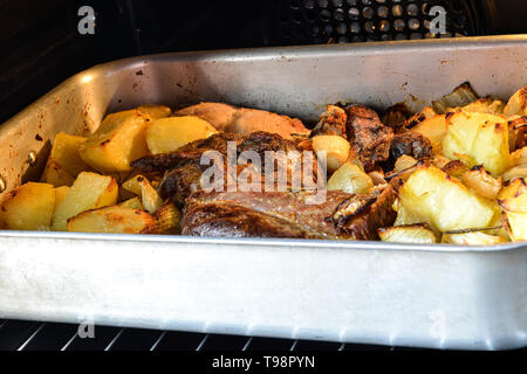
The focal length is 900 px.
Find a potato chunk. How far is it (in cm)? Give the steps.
Location: (445, 202)
Edge pixels: (401, 187), (497, 219)
Apparent size = √((497 - 401)² + (219 - 187)²) = 101 px
Real size ≈ 6.3 cm
Distance from the camera = focal length × real size / apparent size = 900 × 6.3 / 101 = 56.1 cm
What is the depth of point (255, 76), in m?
0.792
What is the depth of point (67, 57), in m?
0.789
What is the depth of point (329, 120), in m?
0.726
